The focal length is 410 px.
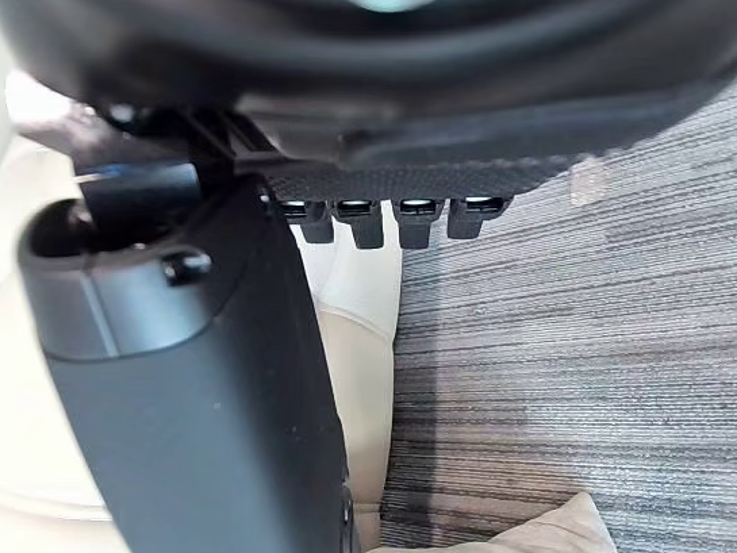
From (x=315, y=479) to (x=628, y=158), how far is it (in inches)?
23.44

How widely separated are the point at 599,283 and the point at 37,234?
53.0cm

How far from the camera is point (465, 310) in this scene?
21.77 inches

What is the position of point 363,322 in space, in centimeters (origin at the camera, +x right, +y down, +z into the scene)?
(-0.6, 5.1, 44.6)

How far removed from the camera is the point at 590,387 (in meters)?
0.440

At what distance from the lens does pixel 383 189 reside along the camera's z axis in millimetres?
81

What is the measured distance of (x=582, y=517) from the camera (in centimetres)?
37.9

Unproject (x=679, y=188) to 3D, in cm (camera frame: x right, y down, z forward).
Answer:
(36.2, -10.2, 47.8)

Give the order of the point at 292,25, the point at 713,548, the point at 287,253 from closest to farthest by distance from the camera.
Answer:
the point at 292,25, the point at 287,253, the point at 713,548

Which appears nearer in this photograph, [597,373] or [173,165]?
[173,165]

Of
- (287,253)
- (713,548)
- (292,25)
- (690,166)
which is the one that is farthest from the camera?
(690,166)

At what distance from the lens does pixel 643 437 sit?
40.0 centimetres

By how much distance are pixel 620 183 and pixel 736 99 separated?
0.517 ft

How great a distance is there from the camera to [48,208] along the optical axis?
55 mm

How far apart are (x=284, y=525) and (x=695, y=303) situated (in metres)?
0.510

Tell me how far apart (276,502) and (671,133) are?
633mm

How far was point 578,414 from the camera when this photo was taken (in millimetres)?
436

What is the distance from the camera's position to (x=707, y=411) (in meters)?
0.385

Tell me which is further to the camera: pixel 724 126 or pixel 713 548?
pixel 724 126

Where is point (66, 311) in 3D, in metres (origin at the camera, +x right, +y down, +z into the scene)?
(-0.034, 0.004, 0.046)

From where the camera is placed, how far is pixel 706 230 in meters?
0.446

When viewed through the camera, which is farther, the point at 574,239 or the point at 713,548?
the point at 574,239
